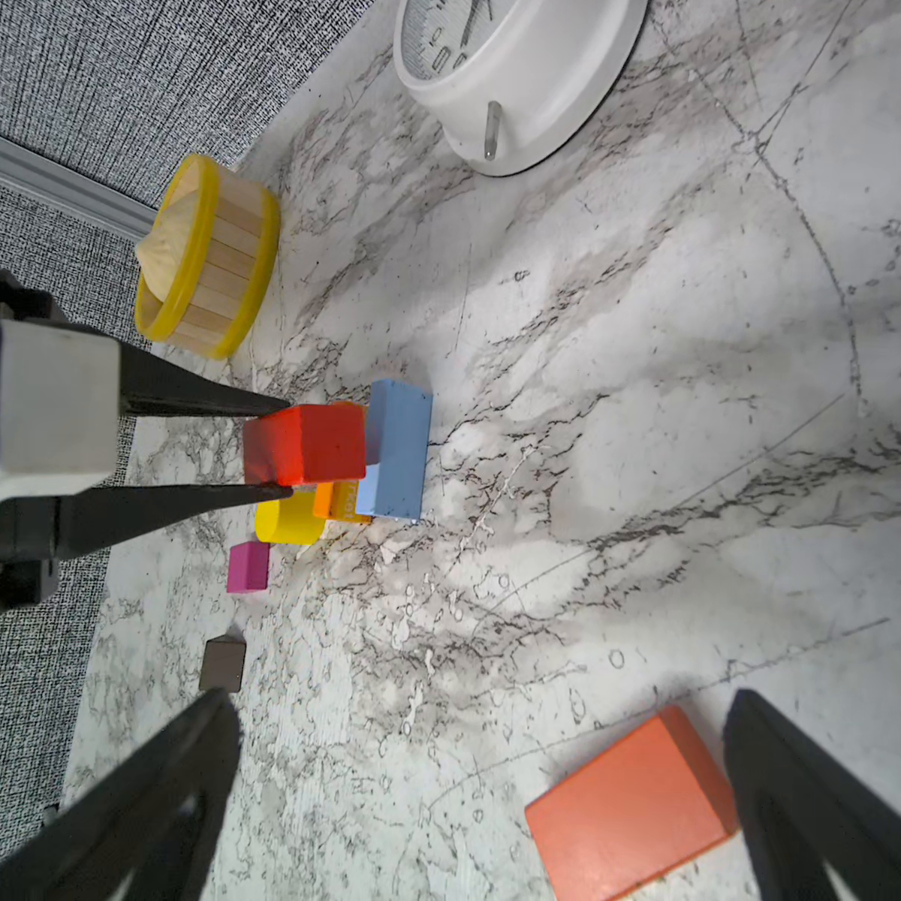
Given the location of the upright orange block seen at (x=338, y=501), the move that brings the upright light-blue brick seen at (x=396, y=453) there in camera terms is 1.3 inches left, 0.9 inches down and 0.8 inches forward.
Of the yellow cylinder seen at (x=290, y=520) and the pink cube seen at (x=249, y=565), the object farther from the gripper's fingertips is the pink cube.
